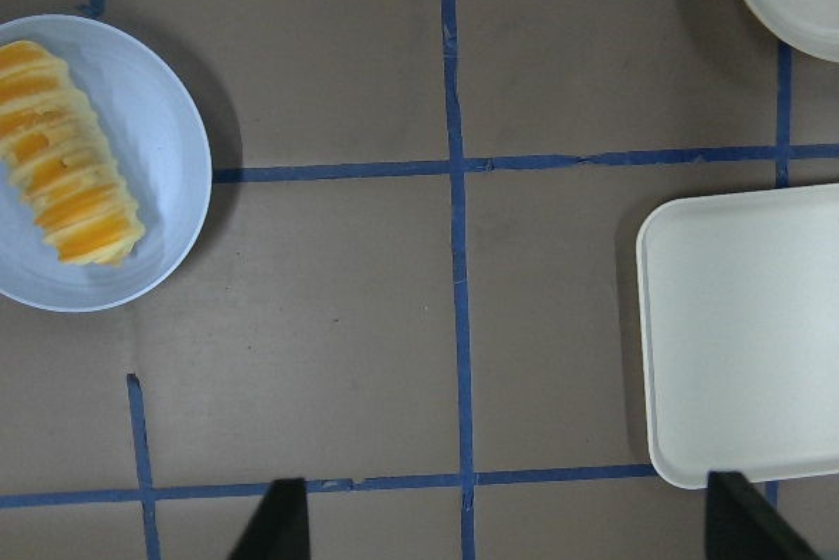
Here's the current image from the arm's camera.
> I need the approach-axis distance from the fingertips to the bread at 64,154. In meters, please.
0.276 m
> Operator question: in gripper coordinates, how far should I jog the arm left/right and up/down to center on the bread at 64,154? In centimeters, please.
26.6 cm to the left, 9.2 cm up
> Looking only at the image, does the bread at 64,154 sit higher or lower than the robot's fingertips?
higher
